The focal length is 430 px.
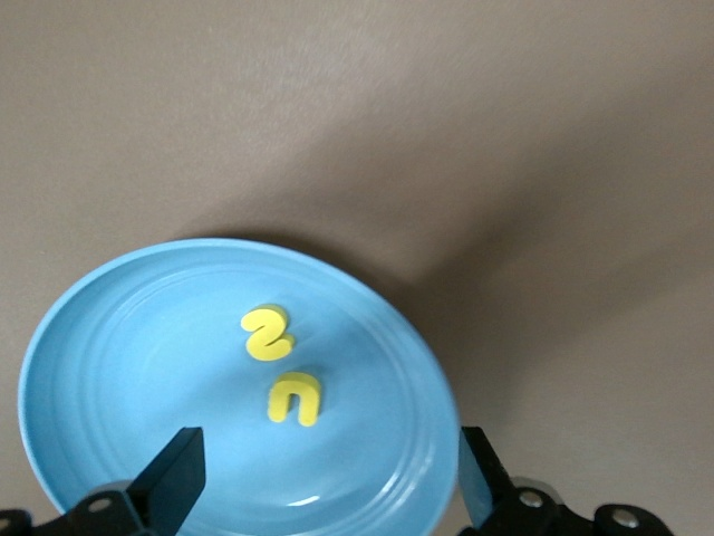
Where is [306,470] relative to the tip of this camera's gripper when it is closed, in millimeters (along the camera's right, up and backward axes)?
(-17, -37, -53)

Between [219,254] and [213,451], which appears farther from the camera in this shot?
[213,451]

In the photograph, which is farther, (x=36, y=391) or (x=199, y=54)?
(x=36, y=391)

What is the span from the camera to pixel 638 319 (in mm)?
193

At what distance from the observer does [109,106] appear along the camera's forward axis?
17.3cm

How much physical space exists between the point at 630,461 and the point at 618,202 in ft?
0.439

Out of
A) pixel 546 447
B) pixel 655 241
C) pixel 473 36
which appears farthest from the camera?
pixel 546 447

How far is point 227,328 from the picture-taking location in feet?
0.641

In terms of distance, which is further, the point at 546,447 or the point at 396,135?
the point at 546,447

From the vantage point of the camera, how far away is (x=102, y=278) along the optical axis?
17.3 cm

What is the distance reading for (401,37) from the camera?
16.2cm

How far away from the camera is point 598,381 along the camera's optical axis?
0.203m

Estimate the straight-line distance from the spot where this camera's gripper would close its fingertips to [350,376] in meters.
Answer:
0.038

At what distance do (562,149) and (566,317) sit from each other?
7.4cm

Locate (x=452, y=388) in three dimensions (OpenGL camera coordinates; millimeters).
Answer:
(44, -55, -207)

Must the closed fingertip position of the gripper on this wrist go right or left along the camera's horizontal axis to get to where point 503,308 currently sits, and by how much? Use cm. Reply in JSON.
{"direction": "right", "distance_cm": 7.4}

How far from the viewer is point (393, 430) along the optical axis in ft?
0.670

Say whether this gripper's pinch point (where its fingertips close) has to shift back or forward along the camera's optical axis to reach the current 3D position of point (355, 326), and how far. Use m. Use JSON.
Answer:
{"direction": "forward", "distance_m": 0.025}

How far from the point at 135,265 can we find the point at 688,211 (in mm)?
227

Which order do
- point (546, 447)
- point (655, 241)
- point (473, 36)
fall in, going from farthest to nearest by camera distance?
1. point (546, 447)
2. point (655, 241)
3. point (473, 36)

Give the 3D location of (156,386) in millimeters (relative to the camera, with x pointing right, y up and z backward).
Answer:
(-98, -55, -207)

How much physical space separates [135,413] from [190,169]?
12.4 centimetres

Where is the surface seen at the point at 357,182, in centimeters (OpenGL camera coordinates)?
(-0.1, 3.7, -17.9)

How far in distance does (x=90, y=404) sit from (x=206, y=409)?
0.181 ft

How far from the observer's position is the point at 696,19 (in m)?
0.156

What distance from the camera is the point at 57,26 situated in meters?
0.165

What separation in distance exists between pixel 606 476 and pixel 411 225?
16.7cm
